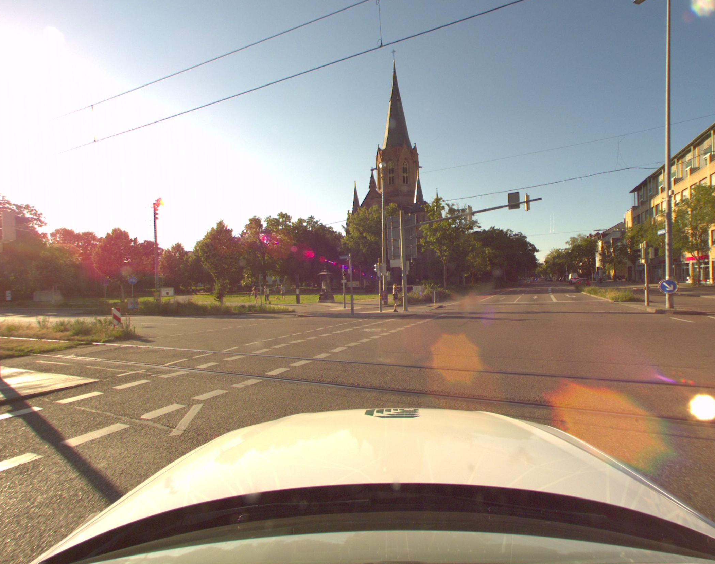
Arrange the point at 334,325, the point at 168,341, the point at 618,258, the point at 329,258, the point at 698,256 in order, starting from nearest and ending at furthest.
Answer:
1. the point at 168,341
2. the point at 334,325
3. the point at 698,256
4. the point at 329,258
5. the point at 618,258

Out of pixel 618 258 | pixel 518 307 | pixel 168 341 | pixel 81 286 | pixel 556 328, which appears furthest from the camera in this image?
pixel 81 286

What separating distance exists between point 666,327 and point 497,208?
10364mm

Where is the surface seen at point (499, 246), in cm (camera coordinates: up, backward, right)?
(758, -6841, 3079)

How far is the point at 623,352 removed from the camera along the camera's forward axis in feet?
20.7

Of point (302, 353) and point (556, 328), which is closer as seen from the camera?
point (302, 353)

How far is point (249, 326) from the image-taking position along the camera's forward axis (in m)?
14.7

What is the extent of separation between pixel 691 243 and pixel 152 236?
62470mm

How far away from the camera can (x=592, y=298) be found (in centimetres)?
2372

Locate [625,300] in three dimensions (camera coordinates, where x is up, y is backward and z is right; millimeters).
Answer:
(-1148, -19155, 16771)

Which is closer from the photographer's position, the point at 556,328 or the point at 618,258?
the point at 556,328

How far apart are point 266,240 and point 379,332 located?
202 feet

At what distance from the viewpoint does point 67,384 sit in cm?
611

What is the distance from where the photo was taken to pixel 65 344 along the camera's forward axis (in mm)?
10807

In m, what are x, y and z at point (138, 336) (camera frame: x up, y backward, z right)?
(-1.89, -12.23, -7.54)

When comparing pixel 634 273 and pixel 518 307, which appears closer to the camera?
pixel 518 307

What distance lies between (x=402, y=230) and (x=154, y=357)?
1557 centimetres

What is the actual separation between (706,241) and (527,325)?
1610 inches

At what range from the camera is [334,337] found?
33.4ft

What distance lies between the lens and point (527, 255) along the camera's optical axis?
74.8 m

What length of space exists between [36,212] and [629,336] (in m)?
94.7

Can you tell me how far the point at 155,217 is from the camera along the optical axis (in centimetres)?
4157

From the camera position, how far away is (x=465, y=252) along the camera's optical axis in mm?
47696
